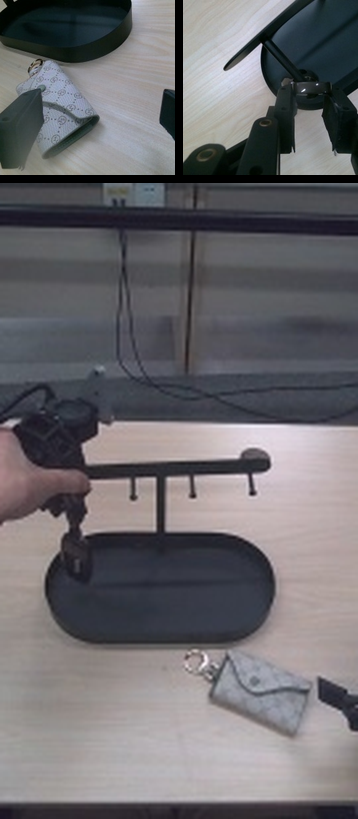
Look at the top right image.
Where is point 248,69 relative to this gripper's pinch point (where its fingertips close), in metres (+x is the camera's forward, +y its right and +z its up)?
(0.158, -0.061, 0.037)

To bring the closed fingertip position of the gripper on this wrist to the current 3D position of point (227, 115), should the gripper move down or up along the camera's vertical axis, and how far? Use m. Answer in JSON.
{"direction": "down", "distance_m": 0.042}

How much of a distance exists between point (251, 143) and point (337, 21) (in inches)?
9.52

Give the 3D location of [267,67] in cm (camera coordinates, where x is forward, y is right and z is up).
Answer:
(26.0, -0.3, 3.3)

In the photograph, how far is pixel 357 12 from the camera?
22.8 centimetres

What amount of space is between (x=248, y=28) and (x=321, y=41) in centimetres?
11.8

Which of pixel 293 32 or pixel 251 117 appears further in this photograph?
pixel 251 117

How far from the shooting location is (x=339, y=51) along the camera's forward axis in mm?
245

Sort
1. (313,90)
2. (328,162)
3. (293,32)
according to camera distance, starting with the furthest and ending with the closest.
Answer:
(328,162) → (293,32) → (313,90)

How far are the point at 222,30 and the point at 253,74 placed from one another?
0.084 meters

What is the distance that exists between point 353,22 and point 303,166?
0.273 m

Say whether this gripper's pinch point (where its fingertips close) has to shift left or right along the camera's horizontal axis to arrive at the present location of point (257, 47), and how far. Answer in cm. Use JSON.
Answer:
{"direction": "left", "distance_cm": 4.7}

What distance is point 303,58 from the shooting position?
9.98 inches

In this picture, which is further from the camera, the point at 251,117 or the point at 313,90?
the point at 251,117

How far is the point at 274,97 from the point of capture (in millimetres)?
275

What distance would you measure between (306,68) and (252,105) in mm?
112

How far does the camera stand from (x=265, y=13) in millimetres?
247

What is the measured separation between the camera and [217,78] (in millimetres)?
278

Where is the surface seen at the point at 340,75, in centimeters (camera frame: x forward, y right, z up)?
(25.3, 11.9, 2.0)

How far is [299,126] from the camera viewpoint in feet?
0.923

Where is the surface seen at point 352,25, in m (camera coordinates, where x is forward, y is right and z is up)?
(0.233, 0.129, 0.099)

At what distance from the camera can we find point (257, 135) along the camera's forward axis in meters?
0.064

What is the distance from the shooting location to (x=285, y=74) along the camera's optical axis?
0.260 metres

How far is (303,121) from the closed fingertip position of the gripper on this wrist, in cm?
17.9

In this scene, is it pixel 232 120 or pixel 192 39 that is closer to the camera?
pixel 192 39

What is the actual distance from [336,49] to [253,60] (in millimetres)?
136

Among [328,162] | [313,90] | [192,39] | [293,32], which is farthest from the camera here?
[328,162]
